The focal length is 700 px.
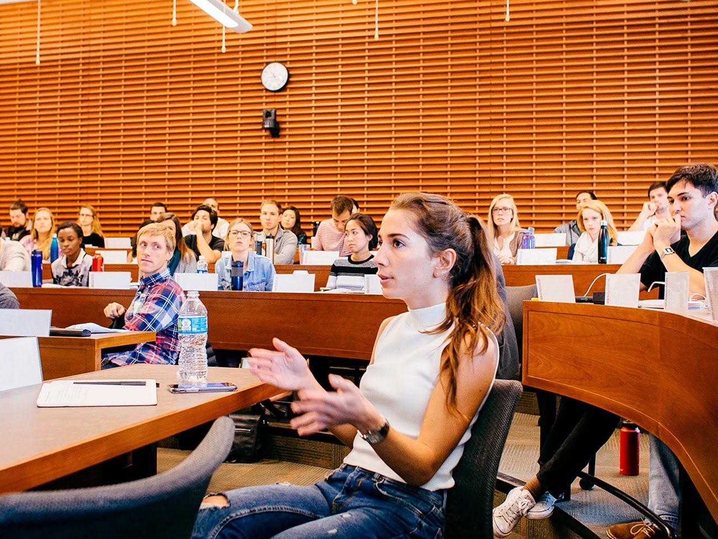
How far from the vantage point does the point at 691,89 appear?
23.0 ft

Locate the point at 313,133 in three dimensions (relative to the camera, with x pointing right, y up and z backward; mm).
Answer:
(-526, 1572, -8067)

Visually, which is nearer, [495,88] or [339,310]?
[339,310]

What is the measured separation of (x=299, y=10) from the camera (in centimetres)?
807

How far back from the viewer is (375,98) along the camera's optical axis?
7876 mm

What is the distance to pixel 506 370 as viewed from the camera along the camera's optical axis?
2515 mm

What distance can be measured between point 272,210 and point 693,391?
5602 millimetres

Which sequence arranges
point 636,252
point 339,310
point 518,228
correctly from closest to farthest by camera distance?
point 636,252, point 339,310, point 518,228

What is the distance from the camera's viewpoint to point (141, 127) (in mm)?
8594

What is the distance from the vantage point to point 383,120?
7.85m

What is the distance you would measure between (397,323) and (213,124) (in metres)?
7.15

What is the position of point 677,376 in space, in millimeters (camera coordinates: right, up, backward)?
(762, -256, -1701)

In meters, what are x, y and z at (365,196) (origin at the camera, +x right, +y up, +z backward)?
(0.07, 0.83, -7.92)

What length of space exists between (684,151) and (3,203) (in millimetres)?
8142

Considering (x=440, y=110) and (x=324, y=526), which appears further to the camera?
(x=440, y=110)

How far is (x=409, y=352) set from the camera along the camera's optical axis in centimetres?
161

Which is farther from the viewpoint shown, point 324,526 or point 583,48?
point 583,48

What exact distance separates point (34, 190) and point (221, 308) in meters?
5.79

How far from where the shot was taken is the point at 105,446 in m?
1.34

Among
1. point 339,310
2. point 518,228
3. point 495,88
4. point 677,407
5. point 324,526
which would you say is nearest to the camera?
point 324,526

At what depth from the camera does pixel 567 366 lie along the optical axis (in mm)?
2693

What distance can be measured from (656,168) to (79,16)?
23.3 ft

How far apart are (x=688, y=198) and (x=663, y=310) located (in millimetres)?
1172
